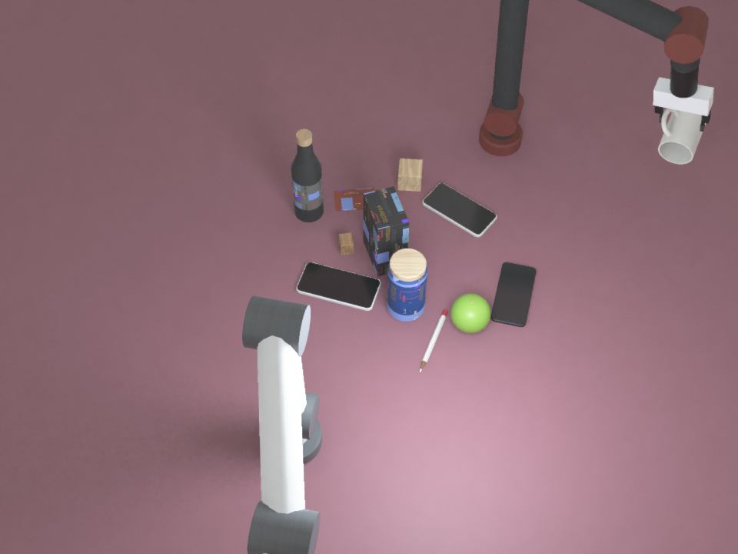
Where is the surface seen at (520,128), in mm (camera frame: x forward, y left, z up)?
(2427, -322, 316)

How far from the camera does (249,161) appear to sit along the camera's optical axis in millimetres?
2419

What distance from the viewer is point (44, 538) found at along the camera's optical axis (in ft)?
6.344

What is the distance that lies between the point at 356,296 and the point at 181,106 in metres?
0.643

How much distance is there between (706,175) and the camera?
2400 mm

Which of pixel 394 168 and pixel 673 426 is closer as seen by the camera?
pixel 673 426

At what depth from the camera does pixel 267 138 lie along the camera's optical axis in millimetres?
2458

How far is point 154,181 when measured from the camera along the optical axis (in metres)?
2.388

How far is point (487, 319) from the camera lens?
2.134 m

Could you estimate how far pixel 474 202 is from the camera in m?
2.345

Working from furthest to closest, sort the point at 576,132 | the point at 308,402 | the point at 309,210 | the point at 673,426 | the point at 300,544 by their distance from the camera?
the point at 576,132 > the point at 309,210 > the point at 673,426 > the point at 308,402 > the point at 300,544

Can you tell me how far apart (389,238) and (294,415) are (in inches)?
23.85

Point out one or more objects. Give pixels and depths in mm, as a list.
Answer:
- phone (513,295): 2213 mm
- card (350,198): 2360 mm

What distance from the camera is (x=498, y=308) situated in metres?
2.194

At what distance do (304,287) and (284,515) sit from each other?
72.3 centimetres

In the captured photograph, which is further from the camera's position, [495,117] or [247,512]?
[495,117]

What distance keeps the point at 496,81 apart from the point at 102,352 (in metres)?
0.939

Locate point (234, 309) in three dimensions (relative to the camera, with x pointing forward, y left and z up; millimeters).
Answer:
(2202, 261, -63)
